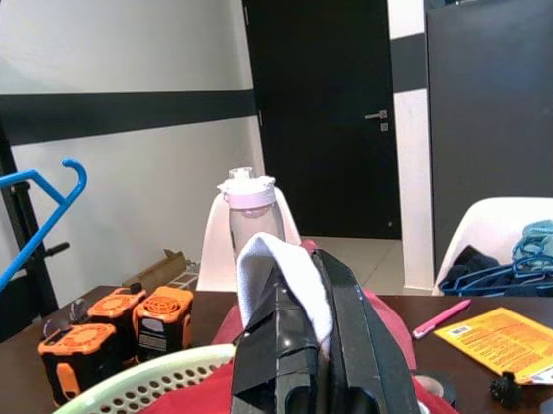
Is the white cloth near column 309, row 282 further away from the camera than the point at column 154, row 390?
no
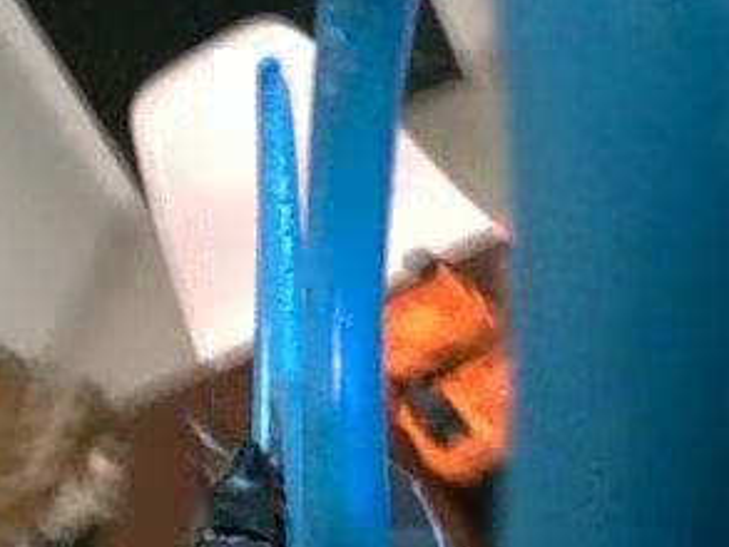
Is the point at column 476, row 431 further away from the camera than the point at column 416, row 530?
yes
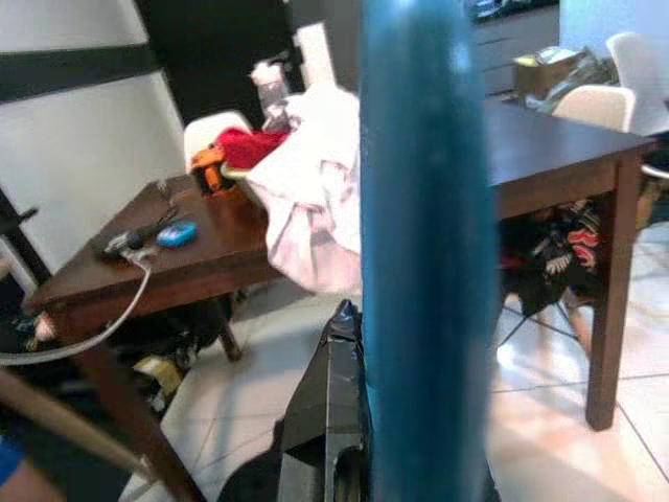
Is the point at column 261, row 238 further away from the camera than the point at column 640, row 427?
no
